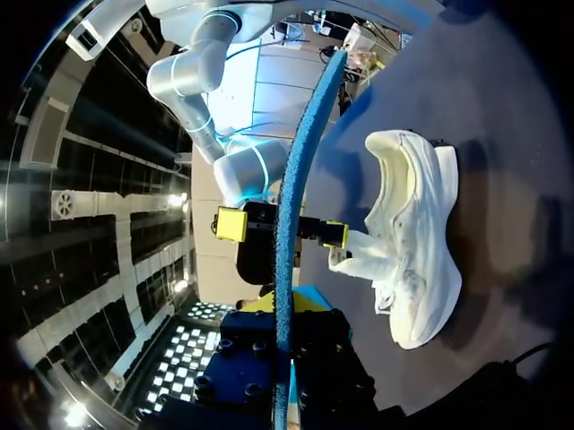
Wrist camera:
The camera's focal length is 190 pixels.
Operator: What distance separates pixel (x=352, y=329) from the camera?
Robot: 0.40 metres.
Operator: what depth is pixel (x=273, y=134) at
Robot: 2.10 metres.
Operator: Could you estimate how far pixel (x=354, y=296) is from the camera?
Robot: 0.42 metres.
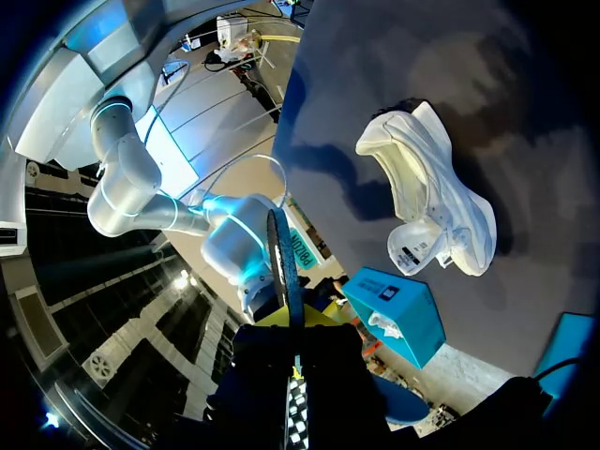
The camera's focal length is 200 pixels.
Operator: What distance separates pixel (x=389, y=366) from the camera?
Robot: 5.60 metres.
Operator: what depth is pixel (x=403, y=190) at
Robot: 0.24 metres.
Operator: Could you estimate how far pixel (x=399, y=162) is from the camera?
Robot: 0.25 metres.
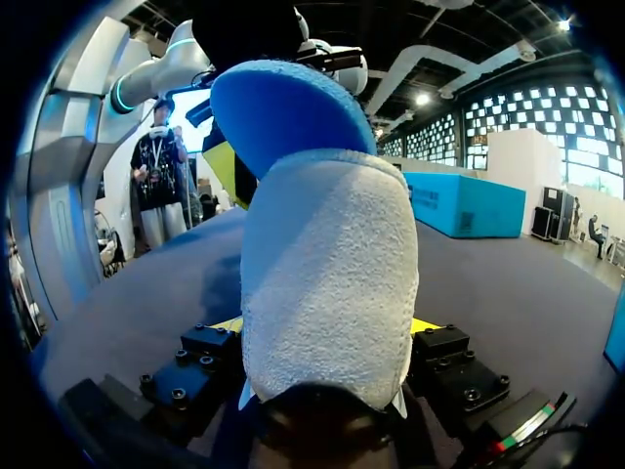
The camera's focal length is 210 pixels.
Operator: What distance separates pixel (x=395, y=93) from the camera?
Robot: 5.47 metres.
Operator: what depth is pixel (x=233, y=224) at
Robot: 0.50 metres.
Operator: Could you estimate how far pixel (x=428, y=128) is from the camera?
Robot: 6.05 metres.
